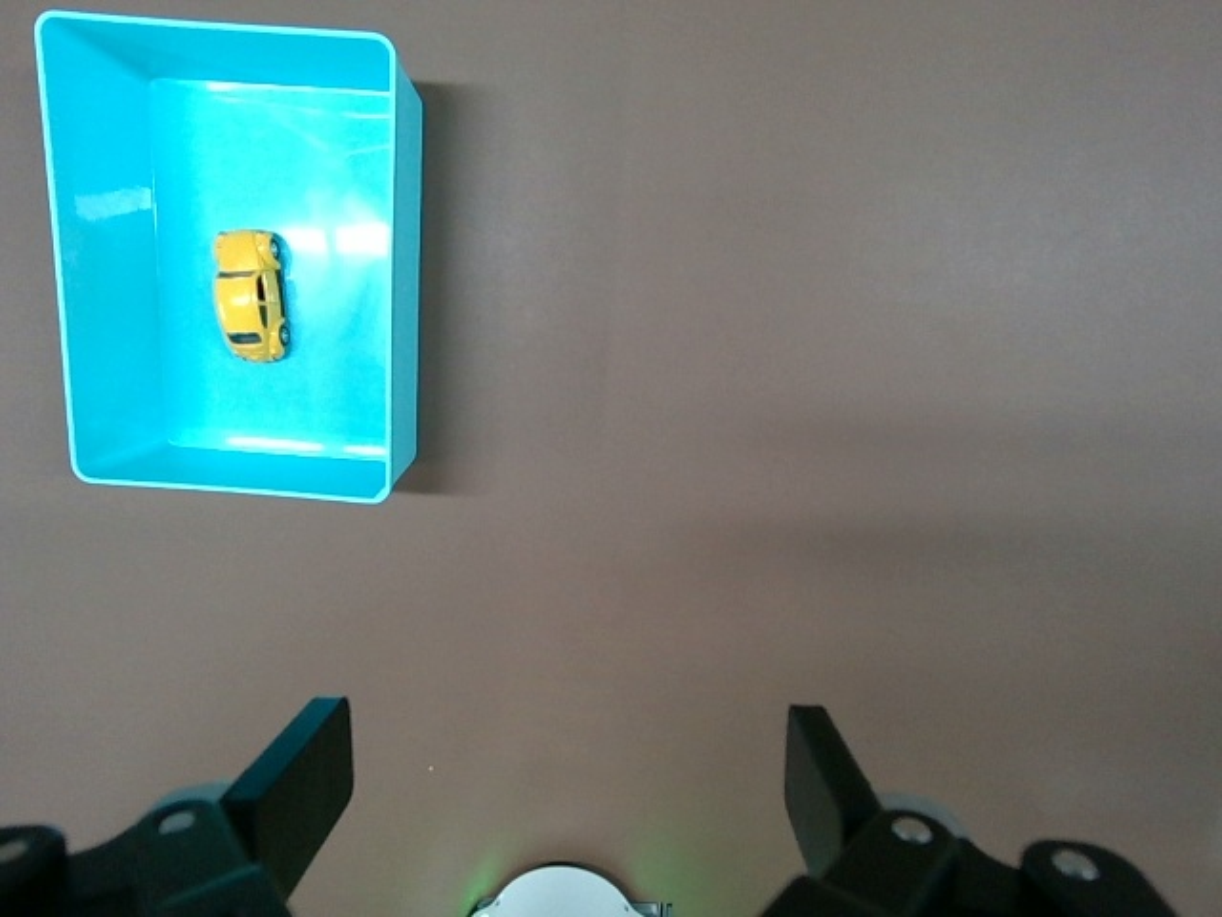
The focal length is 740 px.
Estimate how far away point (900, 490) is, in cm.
64.4
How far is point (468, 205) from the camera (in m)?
0.60
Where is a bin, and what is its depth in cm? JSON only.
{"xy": [405, 268], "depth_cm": 56.9}
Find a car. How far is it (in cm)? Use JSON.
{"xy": [251, 291], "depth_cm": 58.7}
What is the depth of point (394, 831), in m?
0.72
